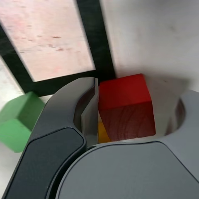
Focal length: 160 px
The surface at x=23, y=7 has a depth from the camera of 114 mm.
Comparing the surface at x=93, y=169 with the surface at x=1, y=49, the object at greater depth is the surface at x=1, y=49.
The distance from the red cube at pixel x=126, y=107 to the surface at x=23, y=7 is 105 mm.
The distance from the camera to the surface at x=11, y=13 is 117 mm.
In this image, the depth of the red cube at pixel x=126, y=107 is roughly 121 mm.
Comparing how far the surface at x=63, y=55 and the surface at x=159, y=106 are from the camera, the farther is the surface at x=159, y=106.
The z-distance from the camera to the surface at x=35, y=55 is 137 mm.
